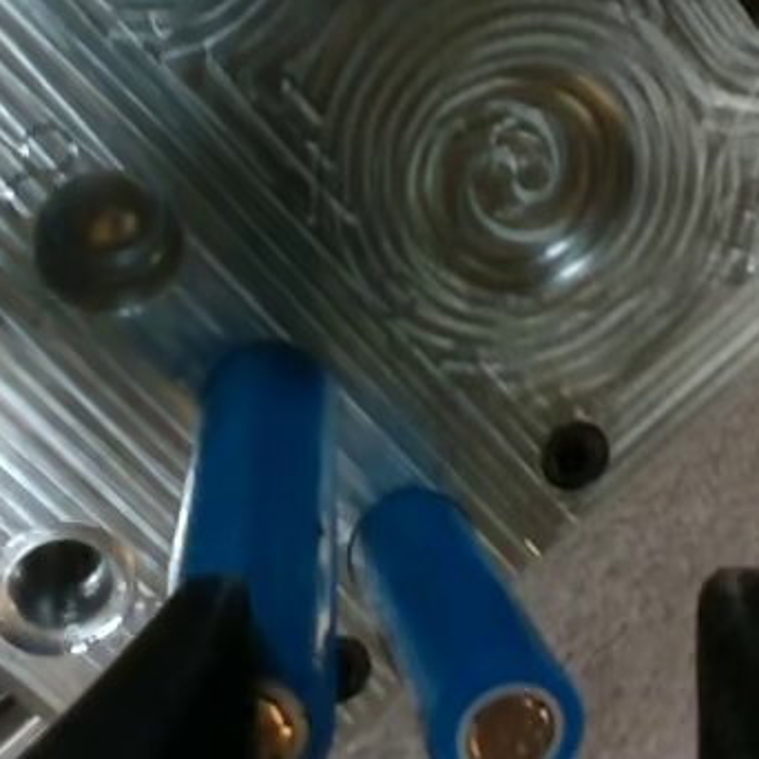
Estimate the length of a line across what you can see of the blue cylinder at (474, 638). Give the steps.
Actual size ≈ 1.6 cm
Edge pixels: (403, 667), (527, 618)
Apparent size = √((527 − 403)² + (667 − 618)²) = 133 px
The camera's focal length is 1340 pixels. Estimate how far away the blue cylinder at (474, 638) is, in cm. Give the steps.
Distance = focal length × actual size / apparent size = 1340 × 1.6 / 133 = 16.1 cm
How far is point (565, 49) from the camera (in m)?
0.176
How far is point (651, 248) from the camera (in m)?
0.187
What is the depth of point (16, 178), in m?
0.164
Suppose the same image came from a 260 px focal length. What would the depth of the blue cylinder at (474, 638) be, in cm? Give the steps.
Distance = focal length × actual size / apparent size = 260 × 1.6 / 133 = 3.1 cm
